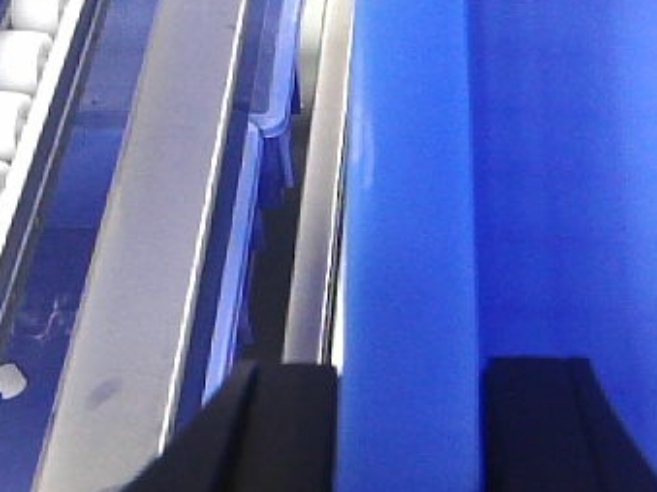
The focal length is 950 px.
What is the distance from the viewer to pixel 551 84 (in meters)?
0.304

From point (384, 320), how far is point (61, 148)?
1.203ft

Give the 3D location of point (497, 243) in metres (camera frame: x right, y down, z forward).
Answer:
(0.051, -0.001, 0.295)

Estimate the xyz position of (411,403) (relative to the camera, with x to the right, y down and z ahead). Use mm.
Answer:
(8, 16, 98)

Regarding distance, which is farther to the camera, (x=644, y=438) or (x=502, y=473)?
(x=644, y=438)

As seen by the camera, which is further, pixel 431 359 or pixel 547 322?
pixel 547 322

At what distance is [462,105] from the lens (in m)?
0.120

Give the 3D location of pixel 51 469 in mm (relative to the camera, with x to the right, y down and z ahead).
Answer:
(-81, 65, 299)

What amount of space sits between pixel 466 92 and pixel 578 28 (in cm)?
20.4

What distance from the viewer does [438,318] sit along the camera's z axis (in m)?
0.105

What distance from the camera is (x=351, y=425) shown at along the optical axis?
0.097m

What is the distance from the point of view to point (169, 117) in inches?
14.72

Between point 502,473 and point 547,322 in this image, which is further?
point 547,322

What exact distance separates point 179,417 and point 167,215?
0.076 metres

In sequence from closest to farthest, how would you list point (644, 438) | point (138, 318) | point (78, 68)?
point (644, 438), point (138, 318), point (78, 68)

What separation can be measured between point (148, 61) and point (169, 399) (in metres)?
0.142

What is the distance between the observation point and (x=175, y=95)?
37.9 cm

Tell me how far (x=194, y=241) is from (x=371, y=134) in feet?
0.789

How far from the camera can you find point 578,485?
89 millimetres

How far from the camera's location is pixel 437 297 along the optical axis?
0.352 feet

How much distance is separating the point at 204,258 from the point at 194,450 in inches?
10.17

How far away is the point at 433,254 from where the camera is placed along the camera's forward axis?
0.366 feet

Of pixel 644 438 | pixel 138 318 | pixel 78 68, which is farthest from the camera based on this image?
pixel 78 68
